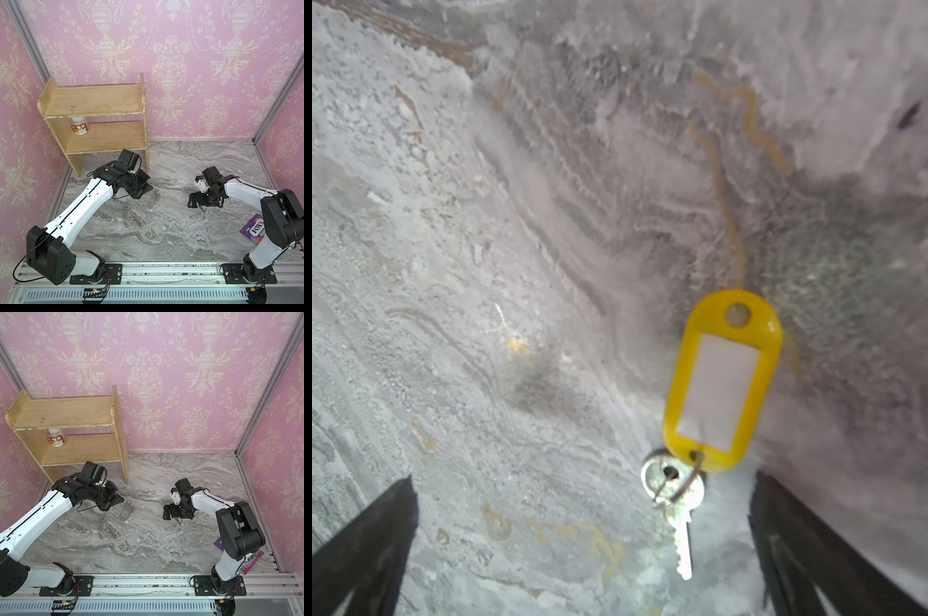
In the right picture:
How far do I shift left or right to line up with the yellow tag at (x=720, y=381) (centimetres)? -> right 3.7
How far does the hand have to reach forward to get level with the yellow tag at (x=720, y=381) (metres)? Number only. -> 0.008
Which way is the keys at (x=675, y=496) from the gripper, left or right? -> right
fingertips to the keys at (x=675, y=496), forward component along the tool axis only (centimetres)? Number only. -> 0.7
